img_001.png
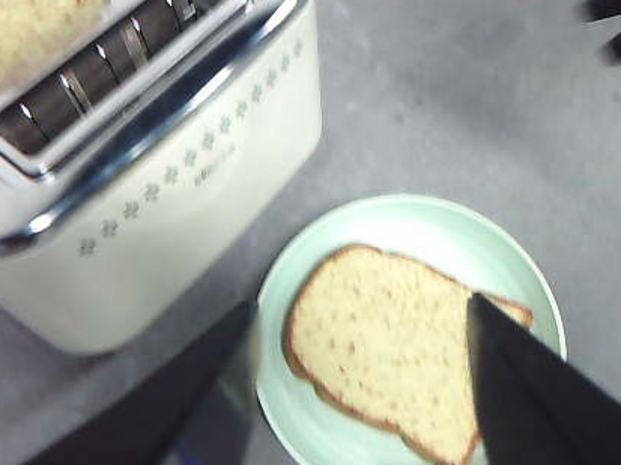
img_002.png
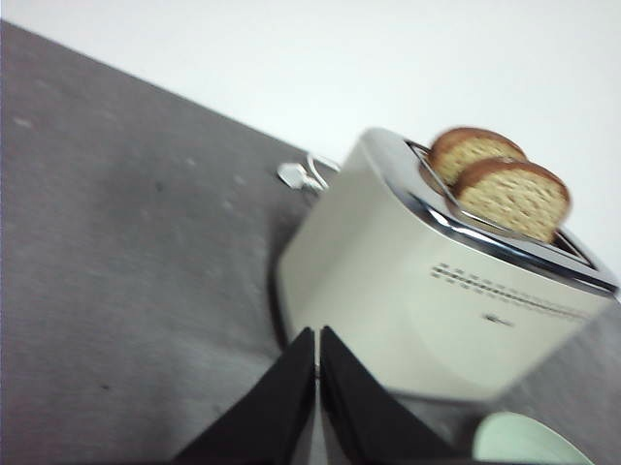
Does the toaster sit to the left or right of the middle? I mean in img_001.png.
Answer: left
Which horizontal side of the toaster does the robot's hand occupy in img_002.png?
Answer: left
